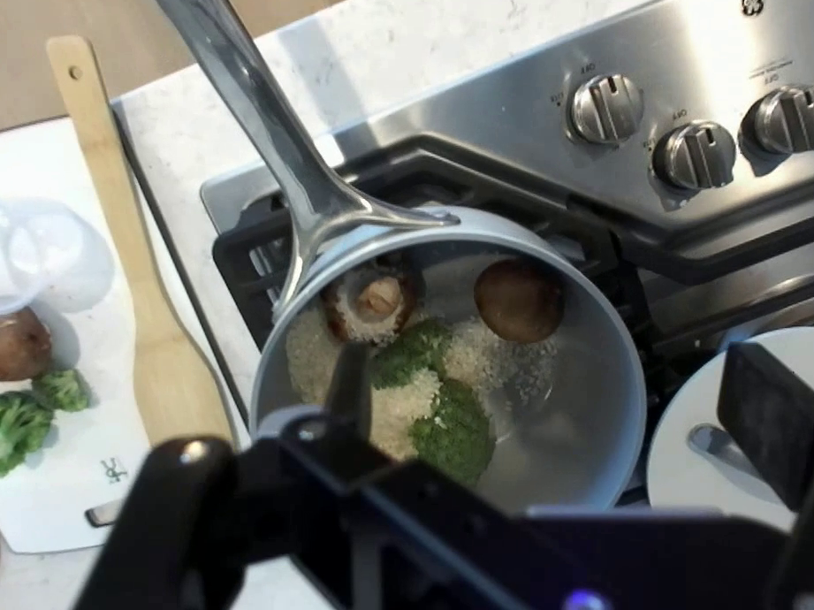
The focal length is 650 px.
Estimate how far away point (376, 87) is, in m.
0.425
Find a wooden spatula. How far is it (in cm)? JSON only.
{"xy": [117, 231], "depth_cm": 43.4}
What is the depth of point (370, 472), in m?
0.097
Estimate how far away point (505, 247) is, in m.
0.411
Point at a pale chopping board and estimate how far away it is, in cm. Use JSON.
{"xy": [103, 354], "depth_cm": 46.5}
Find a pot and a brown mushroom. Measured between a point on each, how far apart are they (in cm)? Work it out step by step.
Pot: pixel (581, 415), depth ≈ 40.6 cm
Brown mushroom: pixel (11, 345), depth ≈ 41.0 cm
Difference across the image ≈ 36.1 cm
Depth difference = 41.0 − 40.6 = 0.4 cm
Distance = √(difference across the image² + depth difference²) = √(36.1² + 0.4²) = 36.1 cm
